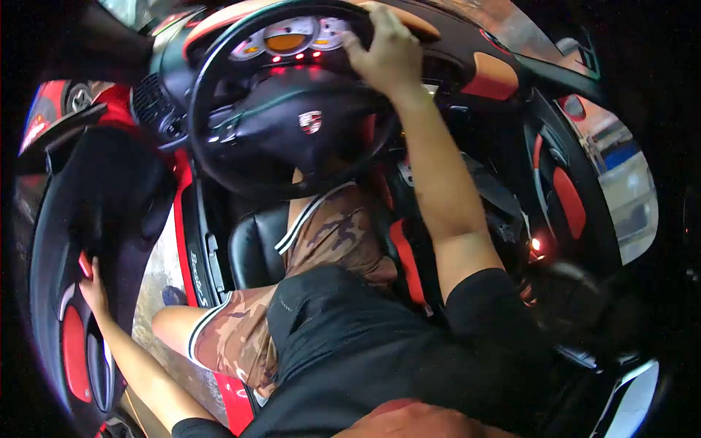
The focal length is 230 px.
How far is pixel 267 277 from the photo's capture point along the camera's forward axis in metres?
0.565

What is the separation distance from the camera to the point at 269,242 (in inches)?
22.64

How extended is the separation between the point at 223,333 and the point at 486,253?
0.525 meters

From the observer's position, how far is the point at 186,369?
0.678m

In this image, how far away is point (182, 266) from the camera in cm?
61.8

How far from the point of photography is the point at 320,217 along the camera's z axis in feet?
1.606

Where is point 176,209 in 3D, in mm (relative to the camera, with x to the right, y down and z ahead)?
(-716, -54, 672)

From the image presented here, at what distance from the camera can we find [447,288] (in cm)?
29.6

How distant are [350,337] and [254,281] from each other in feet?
1.183

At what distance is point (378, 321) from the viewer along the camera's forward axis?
0.322m

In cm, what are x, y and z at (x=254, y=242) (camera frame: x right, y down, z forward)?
(-28.0, 5.3, 56.3)

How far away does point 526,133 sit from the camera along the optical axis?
78.1 cm

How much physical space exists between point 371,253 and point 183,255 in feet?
2.178

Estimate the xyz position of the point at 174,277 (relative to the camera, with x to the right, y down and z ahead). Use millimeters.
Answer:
(-1311, 384, 1170)

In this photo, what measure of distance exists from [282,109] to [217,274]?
0.547 metres

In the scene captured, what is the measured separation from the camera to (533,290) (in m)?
0.589
